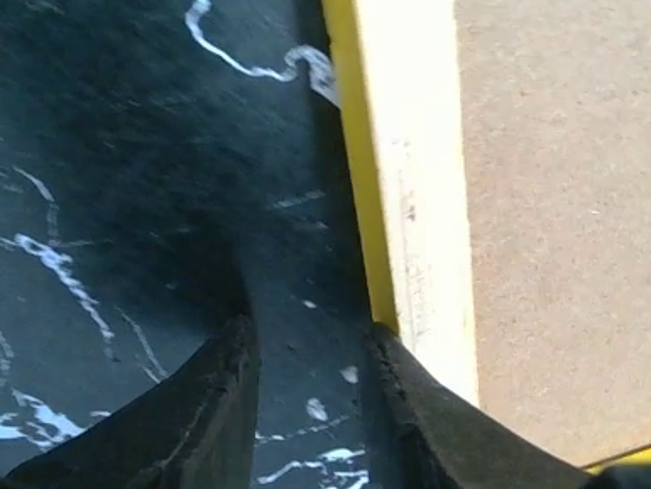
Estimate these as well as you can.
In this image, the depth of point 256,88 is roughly 125 mm.
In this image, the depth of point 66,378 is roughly 144 mm.
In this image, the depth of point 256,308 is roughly 148 mm.
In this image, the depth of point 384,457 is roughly 100 mm.
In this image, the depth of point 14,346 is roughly 138 mm.
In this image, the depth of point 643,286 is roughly 162 mm.
